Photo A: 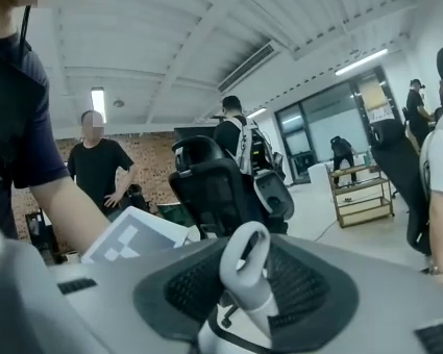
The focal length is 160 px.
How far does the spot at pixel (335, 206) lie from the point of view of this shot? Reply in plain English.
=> Depth: 1.65 m.
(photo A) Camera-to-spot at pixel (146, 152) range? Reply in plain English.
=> I'd estimate 3.72 m.
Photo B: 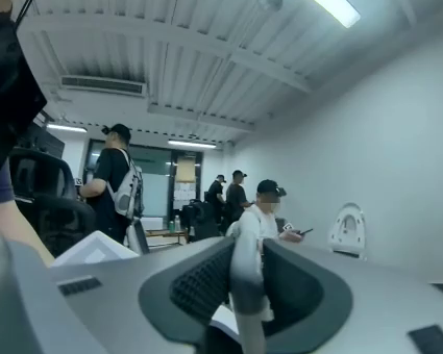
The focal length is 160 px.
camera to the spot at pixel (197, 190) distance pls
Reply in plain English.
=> Depth: 4.49 m.
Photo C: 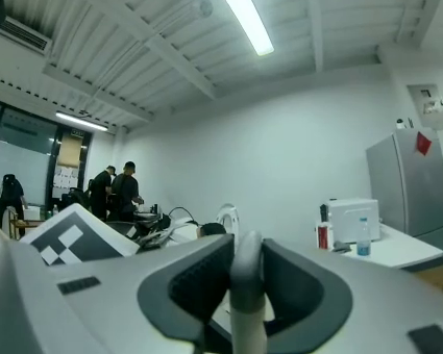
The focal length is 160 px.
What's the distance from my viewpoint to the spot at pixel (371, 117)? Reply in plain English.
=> The camera is 1.21 m from the spot at pixel (371, 117).
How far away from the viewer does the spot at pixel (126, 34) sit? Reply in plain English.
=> I'd say 1.37 m.
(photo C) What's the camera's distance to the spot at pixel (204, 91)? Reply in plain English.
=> Close to 2.26 m.
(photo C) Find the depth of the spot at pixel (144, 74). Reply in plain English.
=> It's 2.13 m away.
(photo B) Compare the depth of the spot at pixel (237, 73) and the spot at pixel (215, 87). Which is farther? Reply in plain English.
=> That's the spot at pixel (215, 87).
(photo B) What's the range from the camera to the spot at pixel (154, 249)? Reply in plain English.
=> It's roughly 1.95 m from the lens.
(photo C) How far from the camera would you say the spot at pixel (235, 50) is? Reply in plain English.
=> The spot at pixel (235, 50) sits about 1.64 m away.
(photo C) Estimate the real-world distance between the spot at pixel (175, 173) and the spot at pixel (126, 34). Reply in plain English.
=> Approximately 2.18 m.
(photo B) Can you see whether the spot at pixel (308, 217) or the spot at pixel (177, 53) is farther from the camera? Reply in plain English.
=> The spot at pixel (308, 217).
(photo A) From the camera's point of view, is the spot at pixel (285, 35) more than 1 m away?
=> yes
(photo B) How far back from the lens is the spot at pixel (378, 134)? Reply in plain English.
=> 1.11 m, roughly.
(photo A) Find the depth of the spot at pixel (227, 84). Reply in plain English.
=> 2.63 m.
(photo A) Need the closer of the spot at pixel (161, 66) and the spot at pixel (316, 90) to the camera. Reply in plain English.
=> It looks like the spot at pixel (161, 66) is nearer.
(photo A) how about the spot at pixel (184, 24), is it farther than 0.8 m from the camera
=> yes
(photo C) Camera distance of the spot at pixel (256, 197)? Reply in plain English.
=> About 1.93 m from the camera.
